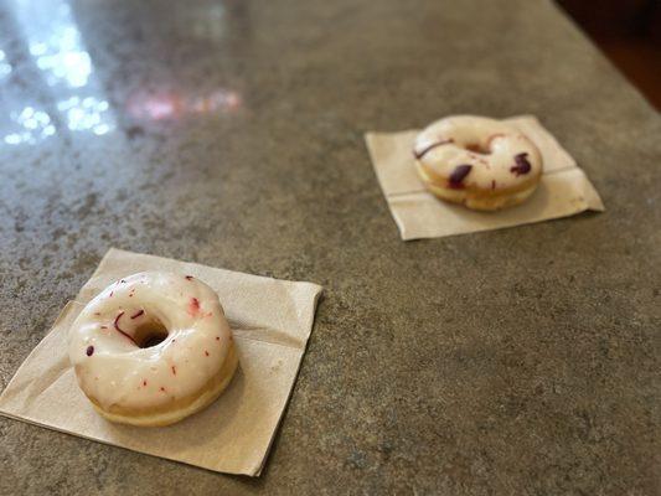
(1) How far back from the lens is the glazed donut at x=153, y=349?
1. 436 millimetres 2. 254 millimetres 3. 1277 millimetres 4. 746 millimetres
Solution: 1. 436 millimetres
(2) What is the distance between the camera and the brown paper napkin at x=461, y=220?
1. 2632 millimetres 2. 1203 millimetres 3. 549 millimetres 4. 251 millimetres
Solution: 3. 549 millimetres
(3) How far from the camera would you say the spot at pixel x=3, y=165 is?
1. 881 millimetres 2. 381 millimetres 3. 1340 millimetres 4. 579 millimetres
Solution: 4. 579 millimetres
